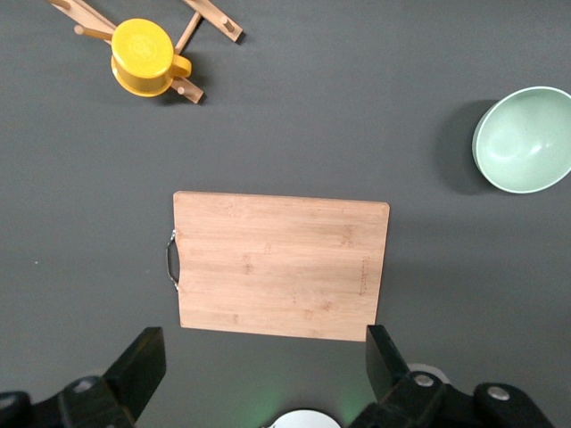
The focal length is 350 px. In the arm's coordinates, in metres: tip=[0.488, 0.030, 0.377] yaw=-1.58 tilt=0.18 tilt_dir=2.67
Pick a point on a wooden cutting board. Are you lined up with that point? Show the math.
Wooden cutting board: pixel (274, 265)
Going straight down, the gripper lands at: (300, 199)
Offset right in the image ≈ -0.043 m
Offset up in the image ≈ -0.107 m
Image right, in the arm's axes = (cos(yaw), sin(yaw)) = (cos(-1.58), sin(-1.58)) = (-0.009, -1.000)
Image up, in the arm's axes = (-sin(yaw), cos(yaw)) = (1.000, -0.009)
Move = offset right × image right + offset up × image up = -0.043 × (-0.009, -1.000) + (-0.107) × (1.000, -0.009) = (-0.107, 0.044) m
Goal = tip + move = (0.488, 0.030) + (-0.107, 0.044) = (0.381, 0.074) m
Distance to move = √((-0.107)² + 0.044²) = 0.116 m
Lined up (within 0.02 m)? 0.116 ≥ 0.02, so no
